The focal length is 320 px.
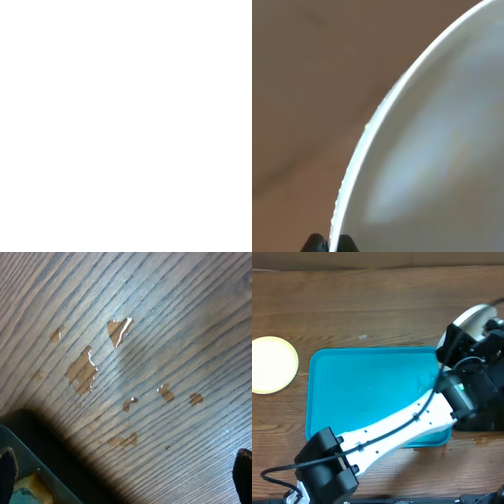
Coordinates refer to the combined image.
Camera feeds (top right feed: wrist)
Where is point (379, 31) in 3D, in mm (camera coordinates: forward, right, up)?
(484, 0, 142)

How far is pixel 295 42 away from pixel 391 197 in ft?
1.35

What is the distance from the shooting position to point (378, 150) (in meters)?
0.09

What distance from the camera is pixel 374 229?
0.09 m

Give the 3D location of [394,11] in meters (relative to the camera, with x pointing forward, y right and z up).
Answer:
(0.469, 0.021, 0.165)

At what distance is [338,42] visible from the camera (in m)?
0.48

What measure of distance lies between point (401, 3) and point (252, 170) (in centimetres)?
42.3

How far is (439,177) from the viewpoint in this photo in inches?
3.85

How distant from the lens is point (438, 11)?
490mm

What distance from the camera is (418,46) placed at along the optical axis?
0.52 meters

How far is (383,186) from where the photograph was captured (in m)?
0.09

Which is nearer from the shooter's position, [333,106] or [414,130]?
[414,130]

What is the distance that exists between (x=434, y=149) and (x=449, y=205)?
0.066 ft

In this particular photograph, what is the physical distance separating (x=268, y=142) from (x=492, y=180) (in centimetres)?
53.1

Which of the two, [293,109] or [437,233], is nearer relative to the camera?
[437,233]

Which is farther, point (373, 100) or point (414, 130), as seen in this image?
point (373, 100)

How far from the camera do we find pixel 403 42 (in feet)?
1.67
